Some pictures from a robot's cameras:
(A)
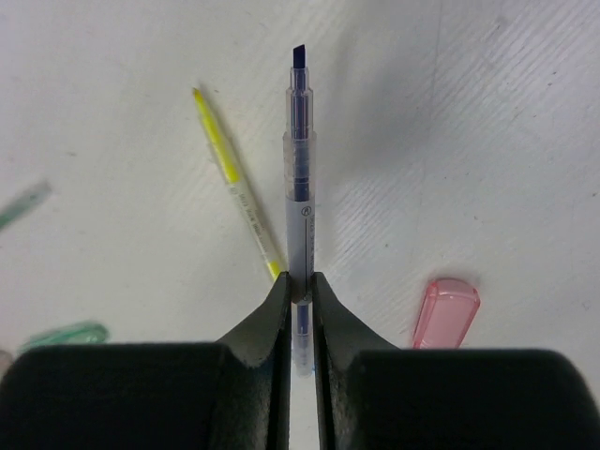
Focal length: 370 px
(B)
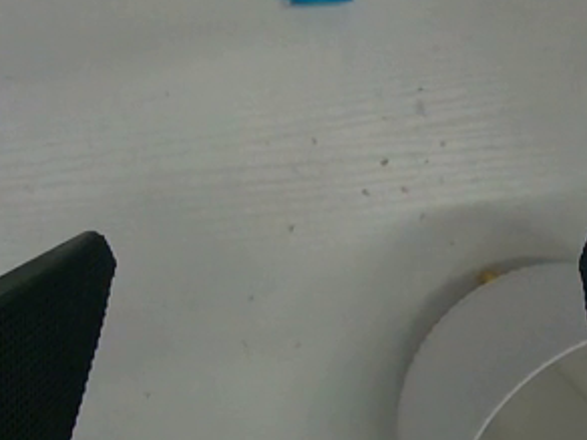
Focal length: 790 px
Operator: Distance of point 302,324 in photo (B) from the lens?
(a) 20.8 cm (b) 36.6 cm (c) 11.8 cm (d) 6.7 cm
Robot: (b)
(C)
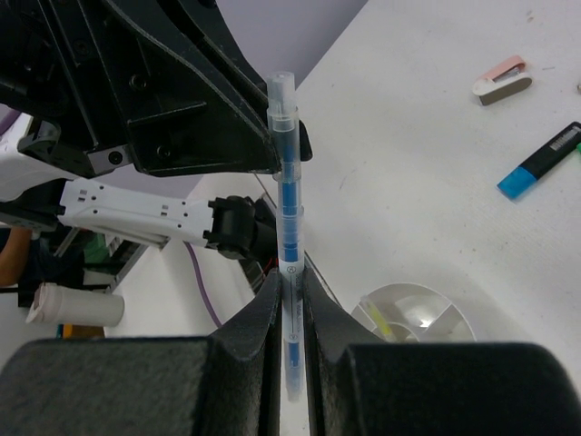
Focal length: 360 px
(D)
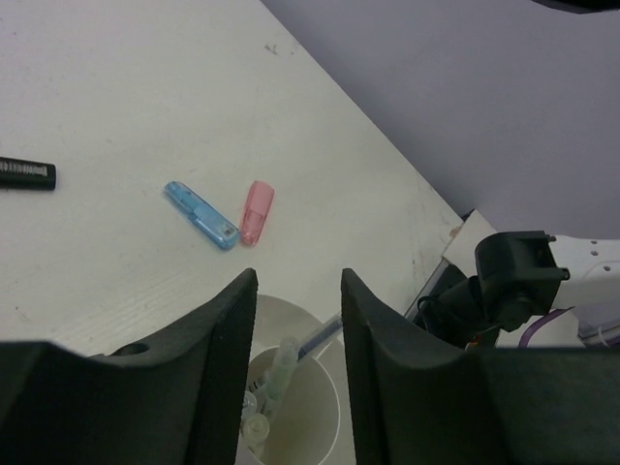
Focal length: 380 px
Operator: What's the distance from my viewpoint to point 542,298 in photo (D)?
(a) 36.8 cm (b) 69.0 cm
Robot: (a)
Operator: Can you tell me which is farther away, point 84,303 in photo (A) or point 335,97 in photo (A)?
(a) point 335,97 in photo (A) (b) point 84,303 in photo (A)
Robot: (b)
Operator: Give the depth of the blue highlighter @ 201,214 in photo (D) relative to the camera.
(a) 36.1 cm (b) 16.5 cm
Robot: (a)
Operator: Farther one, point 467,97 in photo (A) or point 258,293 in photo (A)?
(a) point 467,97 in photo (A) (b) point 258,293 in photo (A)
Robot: (b)
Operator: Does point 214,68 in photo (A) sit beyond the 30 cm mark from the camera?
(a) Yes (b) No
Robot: (b)
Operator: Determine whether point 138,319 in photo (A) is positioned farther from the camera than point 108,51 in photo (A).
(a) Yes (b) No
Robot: (a)
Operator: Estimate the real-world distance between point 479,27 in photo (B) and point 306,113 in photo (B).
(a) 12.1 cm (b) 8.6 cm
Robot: (b)
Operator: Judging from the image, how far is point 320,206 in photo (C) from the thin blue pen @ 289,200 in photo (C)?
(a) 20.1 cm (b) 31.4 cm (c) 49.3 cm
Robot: (c)
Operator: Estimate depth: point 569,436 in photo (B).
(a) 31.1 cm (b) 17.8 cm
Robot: (a)
